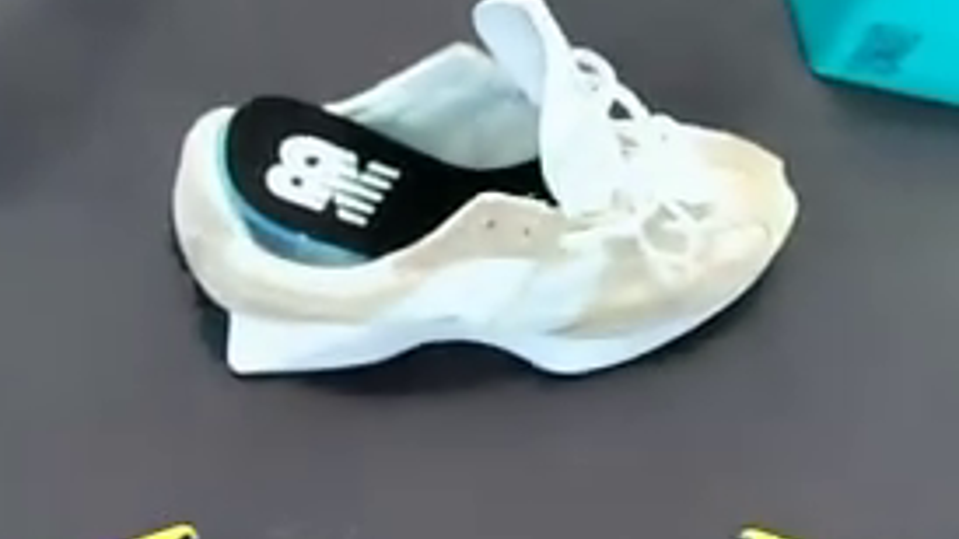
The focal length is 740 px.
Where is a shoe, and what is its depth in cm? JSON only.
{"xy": [491, 239], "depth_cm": 26.0}
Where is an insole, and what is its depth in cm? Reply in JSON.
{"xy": [341, 169], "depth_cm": 28.2}
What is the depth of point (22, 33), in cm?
41.6
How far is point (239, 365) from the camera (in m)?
0.328
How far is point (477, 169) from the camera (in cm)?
32.3
